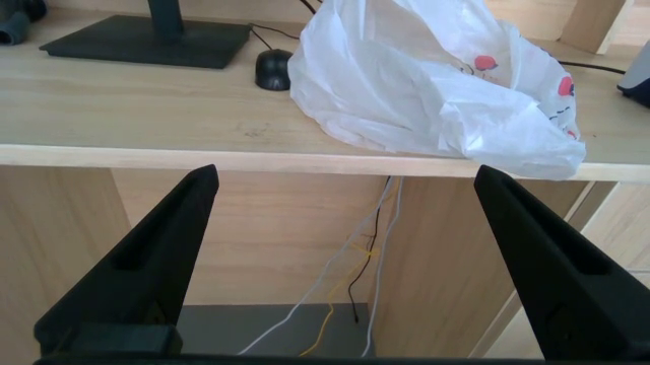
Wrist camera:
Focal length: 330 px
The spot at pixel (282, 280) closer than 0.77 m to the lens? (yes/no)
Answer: no
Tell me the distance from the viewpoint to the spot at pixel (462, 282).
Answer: Approximately 52.8 cm.
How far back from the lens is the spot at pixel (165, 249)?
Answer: The camera is 8.5 cm from the spot at pixel (165, 249).
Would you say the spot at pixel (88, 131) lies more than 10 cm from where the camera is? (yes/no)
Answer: yes
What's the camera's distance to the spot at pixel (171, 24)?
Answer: Around 45.4 cm.
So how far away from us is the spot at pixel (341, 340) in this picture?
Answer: Depth: 100.4 cm.
